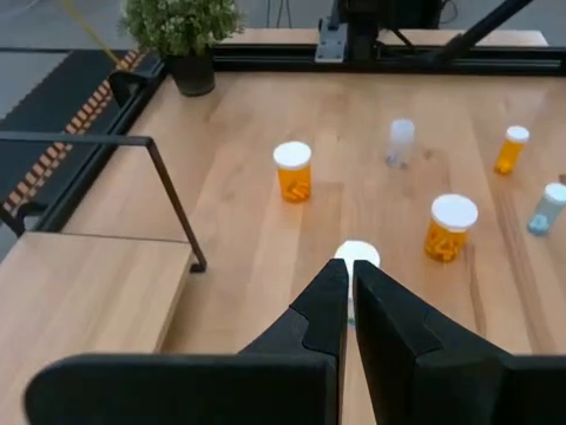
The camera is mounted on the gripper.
If the robot collected items in top-down order as shown in the photo, which of the white bottle at (401, 128) or the white cap at (454, 208) would be collected earlier? The white bottle
Compared with the spot now at the image centre, does the white bottle at (401, 128) slip out of the picture earlier or later when the camera turns left? Earlier
A hand reaching in from which edge of the photo is more likely to knock the white bottle at (401, 128), left or right? Right
